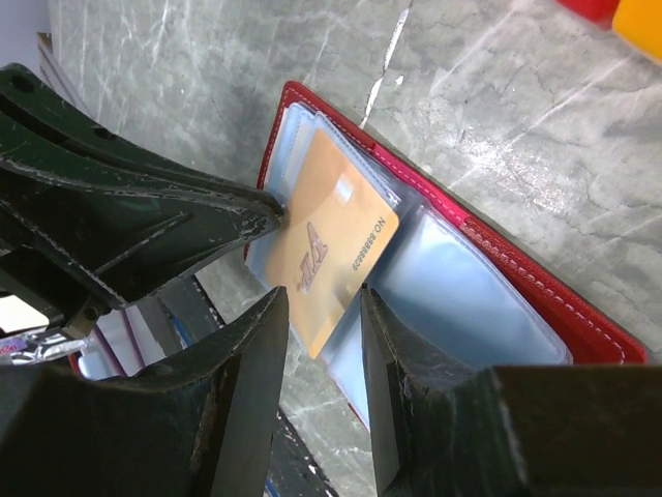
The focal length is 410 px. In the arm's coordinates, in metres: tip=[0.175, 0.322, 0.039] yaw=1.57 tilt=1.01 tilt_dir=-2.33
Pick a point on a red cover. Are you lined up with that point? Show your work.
Red cover: at (594, 339)
Spot straight below the gripper: (344, 290)
Error right in the picture ≈ 0.081 m
Error up in the picture ≈ 0.006 m, after correcting for the viewing angle (in raw pixels, the point is below the landing spot)
Picture right, in the arm's axes = (cos(yaw), sin(yaw)) = (cos(1.57), sin(1.57)) = (0.001, 1.000)
Picture up, in the arm's axes = (-sin(yaw), cos(yaw)) = (-1.000, 0.001)
Move = error right · picture right + error up · picture up = 0.081 · (0.001, 1.000) + 0.006 · (-1.000, 0.001) = (-0.006, 0.081) m
Target = tip + move = (0.175, 0.322) + (-0.006, 0.081) = (0.169, 0.403) m
Length of the move = √((-0.006)² + 0.081²) = 0.081 m
Lined up (within 0.02 m)? 0.081 ≥ 0.02, so no
